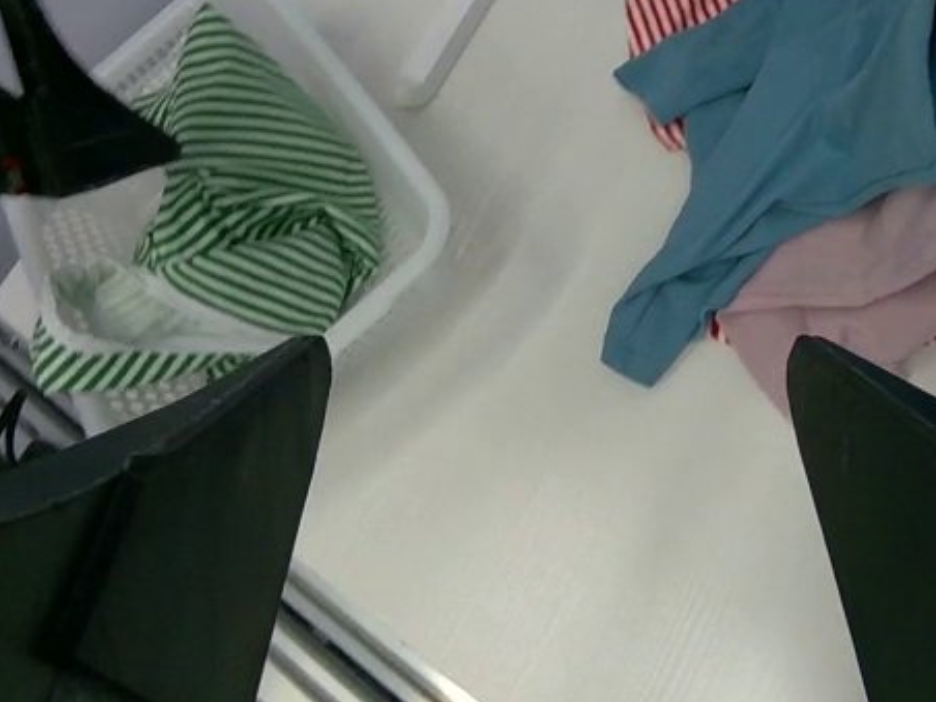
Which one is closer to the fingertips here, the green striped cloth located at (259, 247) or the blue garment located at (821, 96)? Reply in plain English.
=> Closer one's the blue garment.
